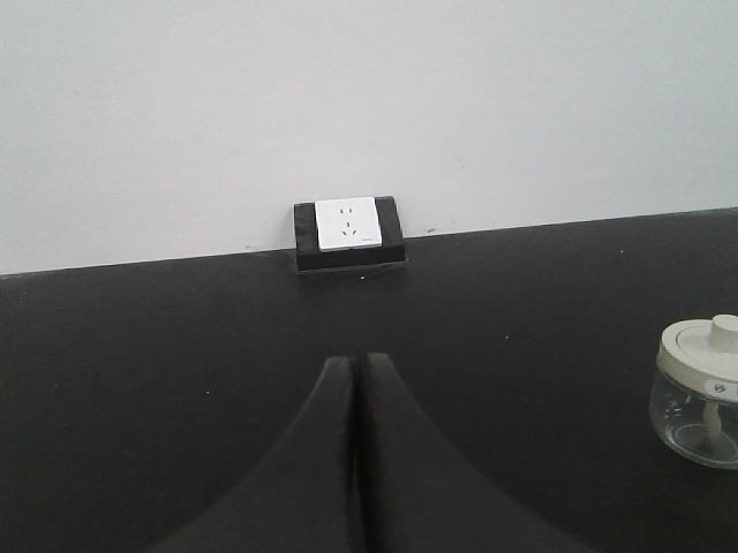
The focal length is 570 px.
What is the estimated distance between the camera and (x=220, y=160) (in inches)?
30.50

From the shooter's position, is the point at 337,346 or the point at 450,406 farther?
the point at 337,346

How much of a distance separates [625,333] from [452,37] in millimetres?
428

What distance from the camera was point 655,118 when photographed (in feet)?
2.684

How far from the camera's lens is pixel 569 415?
45.0cm

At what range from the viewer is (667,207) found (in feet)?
2.863

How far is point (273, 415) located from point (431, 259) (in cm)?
35.6

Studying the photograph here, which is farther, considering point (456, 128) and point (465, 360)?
point (456, 128)

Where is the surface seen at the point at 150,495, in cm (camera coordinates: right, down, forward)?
(-14.1, 17.1, 39.8)

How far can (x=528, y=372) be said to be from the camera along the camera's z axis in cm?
50.6

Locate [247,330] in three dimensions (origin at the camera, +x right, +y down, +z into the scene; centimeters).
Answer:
(-11.5, 8.5, 61.1)

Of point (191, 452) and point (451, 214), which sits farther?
point (451, 214)

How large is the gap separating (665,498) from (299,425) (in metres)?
0.375

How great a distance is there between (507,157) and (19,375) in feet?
2.153

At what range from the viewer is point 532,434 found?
432mm

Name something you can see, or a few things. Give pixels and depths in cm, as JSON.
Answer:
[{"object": "jar", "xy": [699, 391], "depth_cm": 36.5}]

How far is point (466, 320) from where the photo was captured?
0.602 m

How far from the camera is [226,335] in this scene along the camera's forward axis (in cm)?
60.2
